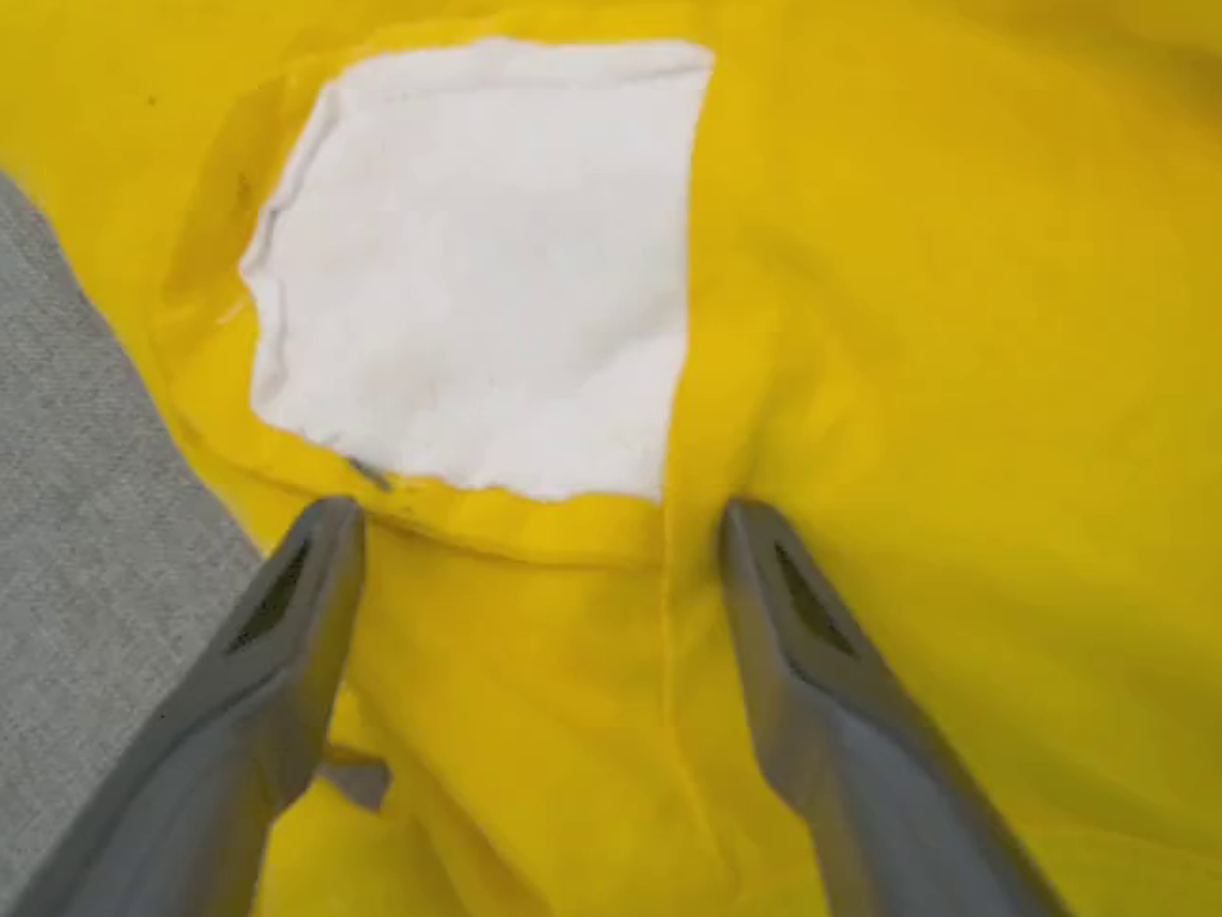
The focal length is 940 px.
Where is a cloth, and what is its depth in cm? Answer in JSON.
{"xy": [465, 268], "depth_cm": 11.9}
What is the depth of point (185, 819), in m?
0.069
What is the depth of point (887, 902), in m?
0.064
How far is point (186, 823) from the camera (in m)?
0.069
